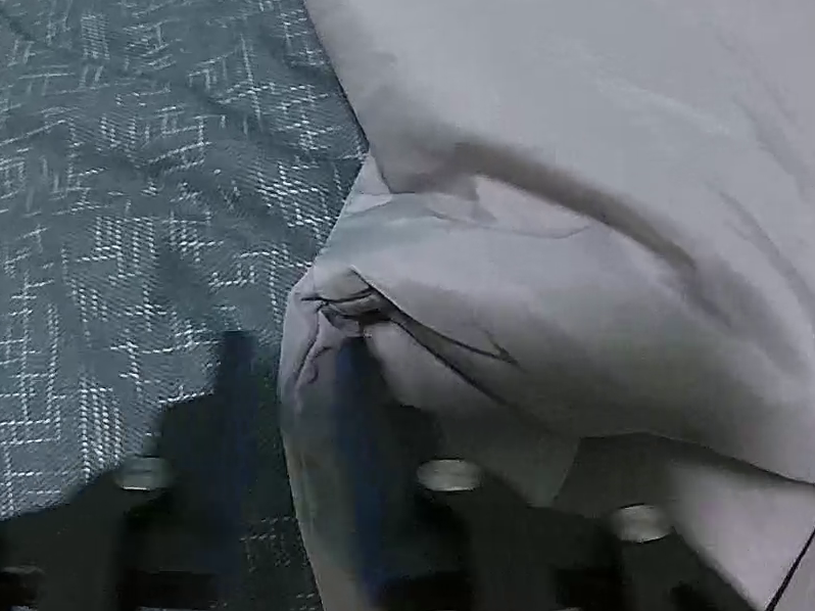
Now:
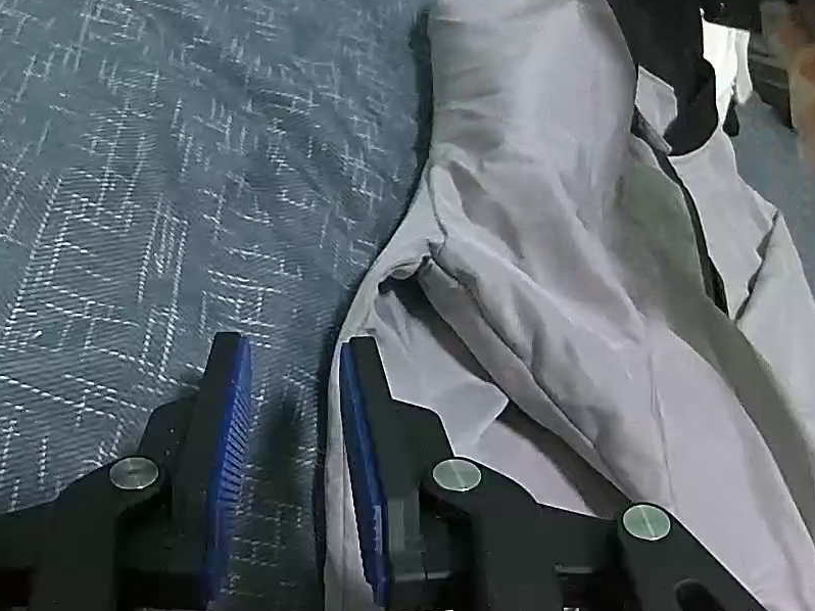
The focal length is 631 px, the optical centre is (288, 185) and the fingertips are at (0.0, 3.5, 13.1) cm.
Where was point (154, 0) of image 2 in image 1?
[23, 131]
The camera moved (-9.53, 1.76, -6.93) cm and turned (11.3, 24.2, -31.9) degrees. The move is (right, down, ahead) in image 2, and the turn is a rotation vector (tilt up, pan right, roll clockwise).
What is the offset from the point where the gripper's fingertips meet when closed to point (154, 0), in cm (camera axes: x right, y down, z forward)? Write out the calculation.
Same point in image 1: (23, 131)
Lens distortion: significant, but it mostly cancels in the depth
Without the rotation = (23, 131) rotated by (-11.3, -24.2, 31.9) degrees = (-294, -4)
Parallax in x = -294 - 154 = -448 px
Pixels from centre = -294 - 288 = -582 px
Depth = (focal length * move right - pixels from centre * move ahead) / parallax = (631 * (-9.53) - (-582) * (-6.93)) / (-448) = (-6013.43 - 4033.26) / (-448) = -10046.69 / (-448) = 22.4 cm
Right of the camera ~ -5.0 cm
Down from the camera ~ -6.9 cm
Offset = (right, down, depth) - fingertips = (-5.0, -6.9, 22.4) - (0.0, 3.5, 13.1) = (-5.0, -10.4, 9.3) cm
Between the fingers? no
